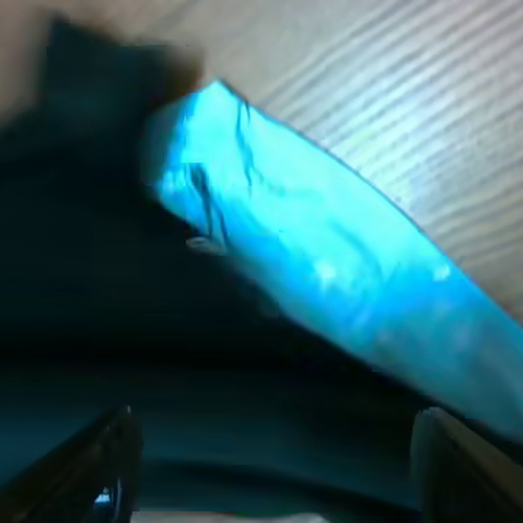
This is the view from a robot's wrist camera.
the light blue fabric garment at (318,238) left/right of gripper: Right
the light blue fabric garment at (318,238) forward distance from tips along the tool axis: 0.22 meters
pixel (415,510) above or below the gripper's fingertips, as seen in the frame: Below
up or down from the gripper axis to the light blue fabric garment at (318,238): Down
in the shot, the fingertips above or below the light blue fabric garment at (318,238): Below
